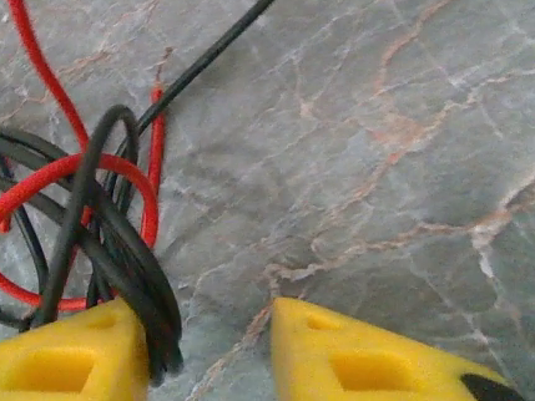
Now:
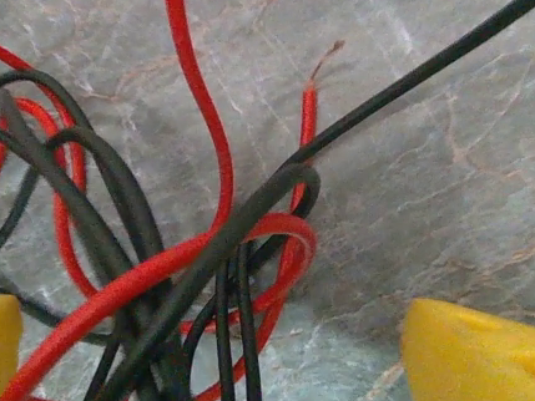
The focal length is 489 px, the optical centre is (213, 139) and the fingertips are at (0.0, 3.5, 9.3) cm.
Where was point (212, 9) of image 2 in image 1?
[114, 15]
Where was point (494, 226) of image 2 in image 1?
[338, 168]
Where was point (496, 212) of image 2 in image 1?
[339, 155]
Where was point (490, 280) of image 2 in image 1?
[337, 219]
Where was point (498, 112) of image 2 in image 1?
[334, 67]
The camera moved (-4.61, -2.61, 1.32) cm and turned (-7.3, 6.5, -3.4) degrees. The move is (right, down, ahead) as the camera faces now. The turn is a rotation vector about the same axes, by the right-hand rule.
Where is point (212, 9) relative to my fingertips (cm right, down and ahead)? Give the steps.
Same point in image 1: (114, 15)
Lens distortion: small
With the camera's turn undone = (114, 15) rotated by (7.3, -6.5, 3.4) degrees = (59, -67)
Parallax in x = 59 - 212 = -153 px
Pixels from centre = 59 - 213 = -154 px
Depth = (focal length * move right - pixels from centre * move ahead) / parallax = (489 * (-4.61) - (-154) * 1.32) / (-153) = (-2254.29 - (-203.28)) / (-153) = -2051.01 / (-153) = 13.4 cm
Right of the camera = (x - centre x) * depth / focal length = (212 - 213) * 13.4 / 489 = 0.0 cm
Down from the camera = (y - centre y) * depth / focal length = (9 - 139) * 13.4 / 489 = -3.6 cm
From the fingertips = (right, down, depth) - fingertips = (0.0, -3.6, 13.4) - (0.0, 3.5, 9.3) = (0.0, -7.1, 4.1) cm
Between the fingers? no
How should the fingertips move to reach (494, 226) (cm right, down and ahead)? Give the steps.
Same point in image 1: (338, 168)
Lens distortion: small
With the camera's turn undone = (338, 168) rotated by (7.3, -6.5, 3.4) degrees = (280, 111)
Parallax in x = 280 - 494 = -214 px
Pixels from centre = 280 - 213 = 67 px
Depth = (focal length * move right - pixels from centre * move ahead) / parallax = (489 * (-4.61) - 67 * 1.32) / (-214) = (-2254.29 - 88.44) / (-214) = -2342.73 / (-214) = 10.9 cm
Right of the camera = (x - centre x) * depth / focal length = (494 - 213) * 10.9 / 489 = 6.3 cm
Down from the camera = (y - centre y) * depth / focal length = (226 - 139) * 10.9 / 489 = 1.9 cm
From the fingertips = (right, down, depth) - fingertips = (6.3, 1.9, 10.9) - (0.0, 3.5, 9.3) = (6.3, -1.6, 1.6) cm
Between the fingers? no
